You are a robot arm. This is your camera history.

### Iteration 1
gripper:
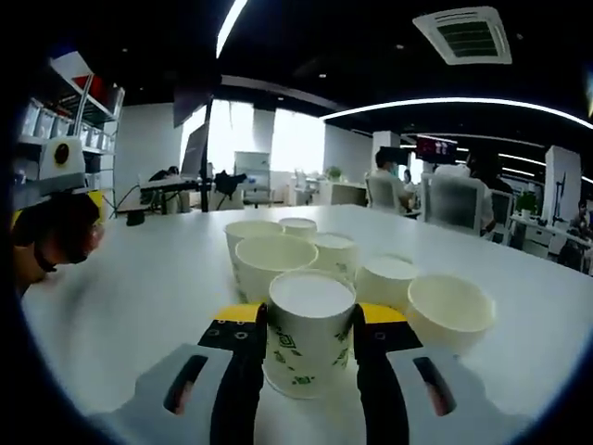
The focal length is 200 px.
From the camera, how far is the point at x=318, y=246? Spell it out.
eighteen centimetres
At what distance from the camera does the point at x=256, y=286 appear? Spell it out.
fifteen centimetres
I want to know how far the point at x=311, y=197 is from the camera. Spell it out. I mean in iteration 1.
four hundred fifty-five centimetres
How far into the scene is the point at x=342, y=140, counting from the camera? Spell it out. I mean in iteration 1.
five hundred ninety-three centimetres

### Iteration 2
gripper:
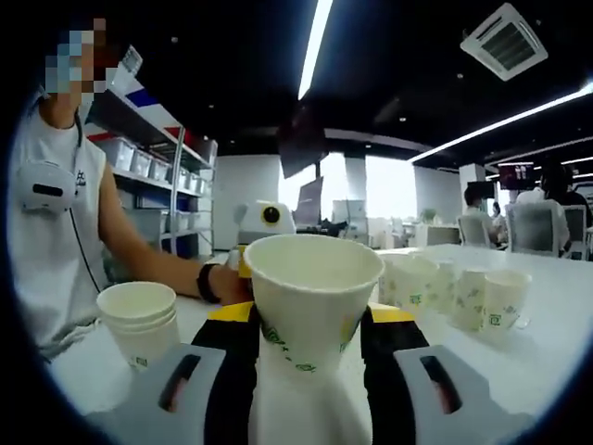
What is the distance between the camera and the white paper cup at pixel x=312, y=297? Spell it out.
seven centimetres
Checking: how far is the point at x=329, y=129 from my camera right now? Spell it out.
three hundred ninety centimetres
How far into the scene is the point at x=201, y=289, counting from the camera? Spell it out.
twenty-nine centimetres

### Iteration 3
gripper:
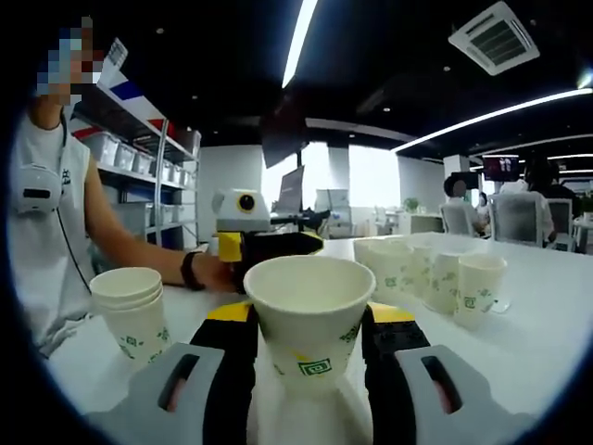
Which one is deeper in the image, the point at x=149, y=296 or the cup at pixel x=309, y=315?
the point at x=149, y=296

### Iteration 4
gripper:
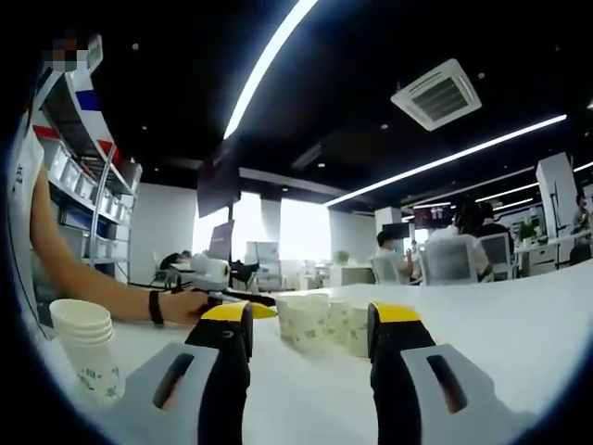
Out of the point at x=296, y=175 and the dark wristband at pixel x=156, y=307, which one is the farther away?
the point at x=296, y=175
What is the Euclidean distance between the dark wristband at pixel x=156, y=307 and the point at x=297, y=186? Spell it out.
four hundred eighty-seven centimetres
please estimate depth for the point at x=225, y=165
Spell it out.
eighty-nine centimetres

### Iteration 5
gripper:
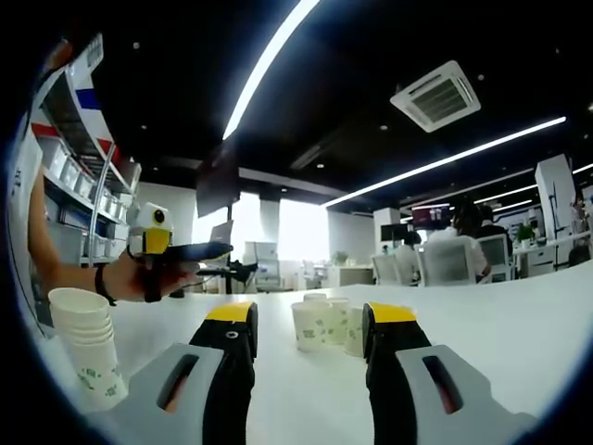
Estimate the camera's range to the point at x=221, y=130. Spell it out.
two hundred eighty-three centimetres
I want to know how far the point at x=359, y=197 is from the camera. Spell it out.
five hundred eighty-four centimetres
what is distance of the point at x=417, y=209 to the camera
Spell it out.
two hundred fifty-six centimetres
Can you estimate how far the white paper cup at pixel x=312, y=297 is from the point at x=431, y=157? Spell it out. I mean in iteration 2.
six hundred twenty-one centimetres
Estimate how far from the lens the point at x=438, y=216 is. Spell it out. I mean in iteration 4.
two hundred forty-one centimetres
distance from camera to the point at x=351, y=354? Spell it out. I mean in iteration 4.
twenty-five centimetres
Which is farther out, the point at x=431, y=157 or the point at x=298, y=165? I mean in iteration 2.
the point at x=431, y=157
